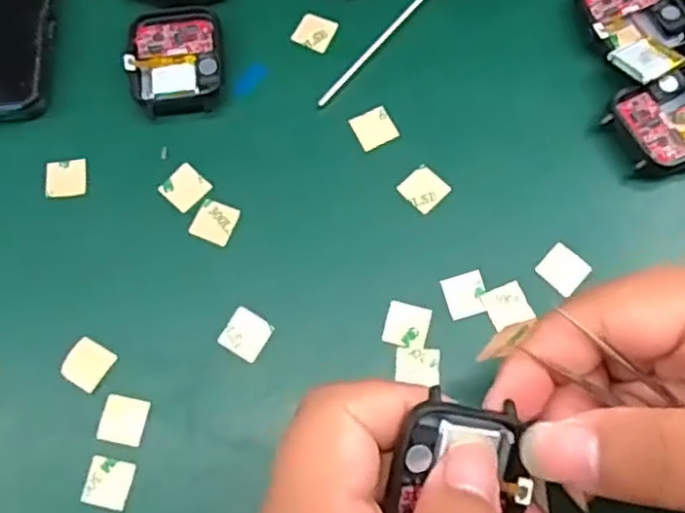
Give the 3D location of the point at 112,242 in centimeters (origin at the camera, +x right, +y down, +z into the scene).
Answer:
(-8.7, -0.5, 28.0)

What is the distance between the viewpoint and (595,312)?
0.202m

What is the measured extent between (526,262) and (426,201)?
44mm

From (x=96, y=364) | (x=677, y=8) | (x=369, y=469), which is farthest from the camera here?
(x=677, y=8)

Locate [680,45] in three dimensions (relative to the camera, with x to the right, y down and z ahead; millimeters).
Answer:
(137, -86, 293)

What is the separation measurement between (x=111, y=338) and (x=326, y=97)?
12.4 centimetres

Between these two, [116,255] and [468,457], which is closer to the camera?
[468,457]

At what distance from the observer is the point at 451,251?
275 mm

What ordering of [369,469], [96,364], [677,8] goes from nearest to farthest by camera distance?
[369,469], [96,364], [677,8]

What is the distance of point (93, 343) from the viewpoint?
26.8cm

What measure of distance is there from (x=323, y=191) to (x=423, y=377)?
0.080 metres

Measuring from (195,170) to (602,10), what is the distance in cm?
17.6

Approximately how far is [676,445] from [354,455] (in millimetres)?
78

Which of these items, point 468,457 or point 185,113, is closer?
point 468,457

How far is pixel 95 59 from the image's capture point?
12.03 inches

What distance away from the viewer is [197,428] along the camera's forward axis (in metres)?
0.258

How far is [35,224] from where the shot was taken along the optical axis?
282 mm

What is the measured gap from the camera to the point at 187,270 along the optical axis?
27.6cm

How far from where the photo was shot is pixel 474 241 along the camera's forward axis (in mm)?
275

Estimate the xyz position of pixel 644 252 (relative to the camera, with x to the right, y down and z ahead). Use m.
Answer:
(0.113, -0.001, 0.273)

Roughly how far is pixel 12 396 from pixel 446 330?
0.512 ft

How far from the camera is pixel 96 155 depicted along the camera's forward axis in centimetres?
29.2

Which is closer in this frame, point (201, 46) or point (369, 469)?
point (369, 469)
